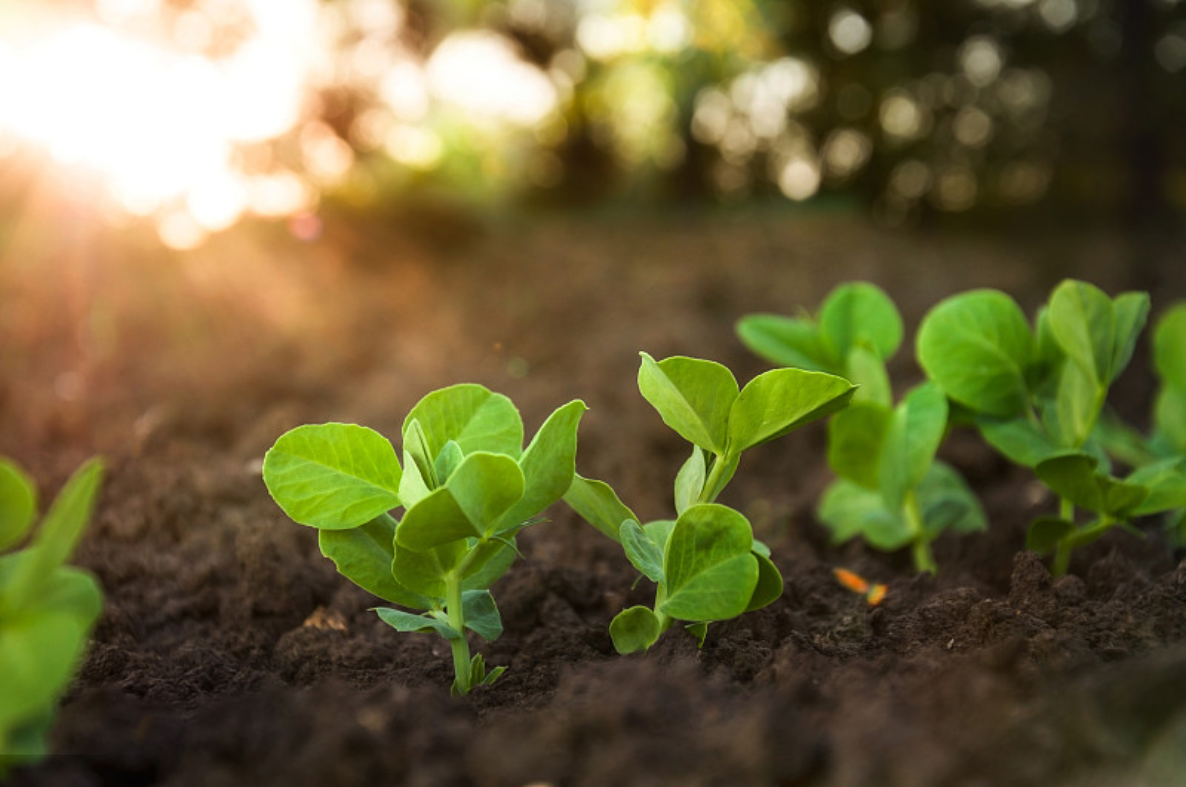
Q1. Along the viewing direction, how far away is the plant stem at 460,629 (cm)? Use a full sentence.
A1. The plant stem at 460,629 is at a depth of 23.0 cm.

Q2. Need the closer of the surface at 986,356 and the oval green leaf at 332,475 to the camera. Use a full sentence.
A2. In the depth comparison of the surface at 986,356 and the oval green leaf at 332,475, the closer one is the oval green leaf at 332,475.

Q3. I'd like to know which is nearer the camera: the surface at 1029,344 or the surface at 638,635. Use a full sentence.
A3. Between the surface at 638,635 and the surface at 1029,344, the nearer to the camera turns out to be the surface at 638,635.

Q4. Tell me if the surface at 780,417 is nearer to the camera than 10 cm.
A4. no

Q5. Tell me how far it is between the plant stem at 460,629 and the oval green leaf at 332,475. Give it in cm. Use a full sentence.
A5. As the crow flies, the plant stem at 460,629 to the oval green leaf at 332,475 is 3.5 cm.

